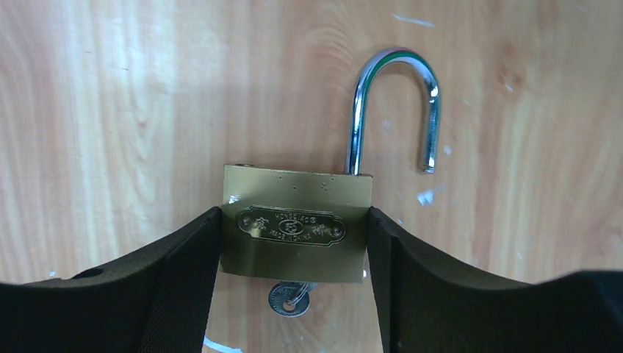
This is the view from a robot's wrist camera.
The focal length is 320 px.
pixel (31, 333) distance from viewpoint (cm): 5
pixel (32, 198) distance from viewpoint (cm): 14
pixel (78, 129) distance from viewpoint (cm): 14
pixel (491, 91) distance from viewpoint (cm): 18
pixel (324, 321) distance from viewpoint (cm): 17
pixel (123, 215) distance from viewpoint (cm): 14
